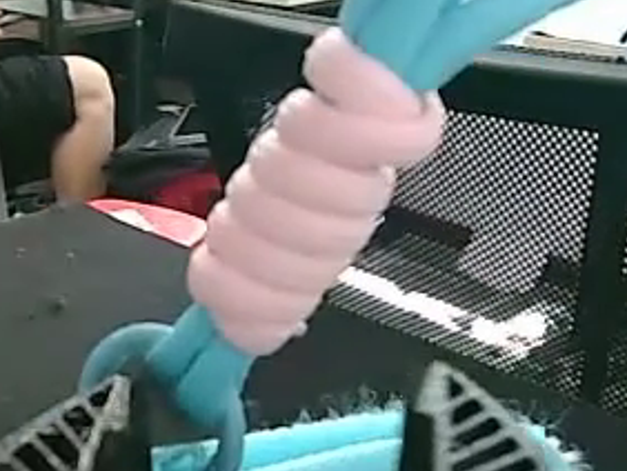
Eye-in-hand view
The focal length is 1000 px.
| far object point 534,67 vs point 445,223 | Point 445,223. |
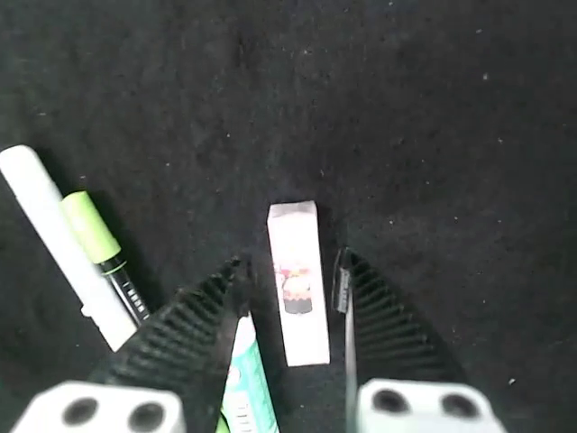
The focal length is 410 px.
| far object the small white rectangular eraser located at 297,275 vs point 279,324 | Point 279,324. |
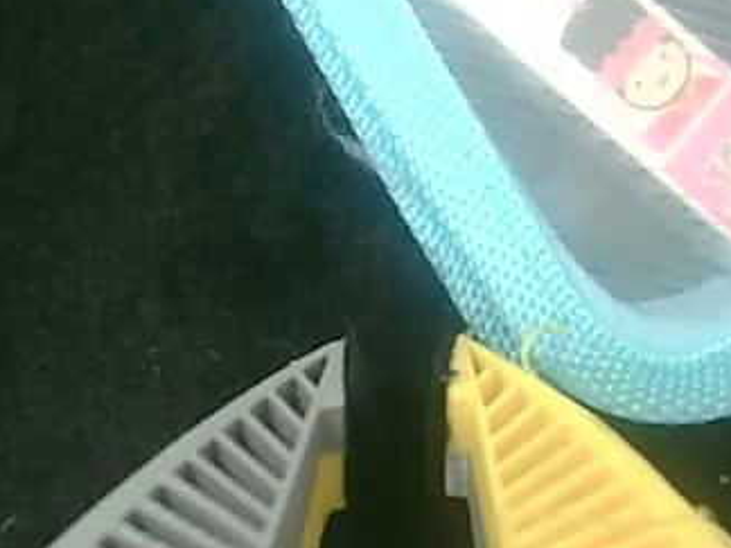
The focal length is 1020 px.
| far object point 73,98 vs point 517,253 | Point 73,98. |
